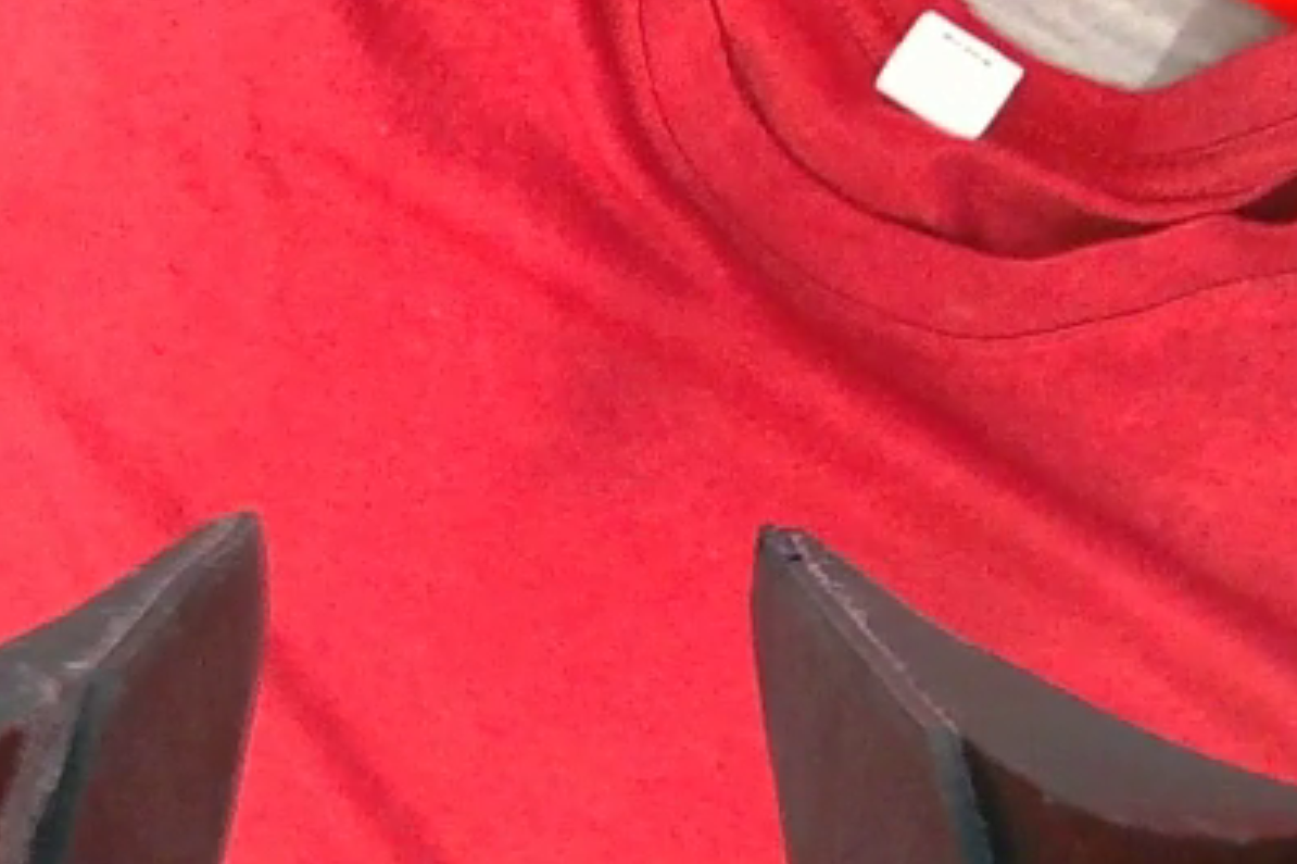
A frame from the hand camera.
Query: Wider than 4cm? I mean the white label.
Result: No
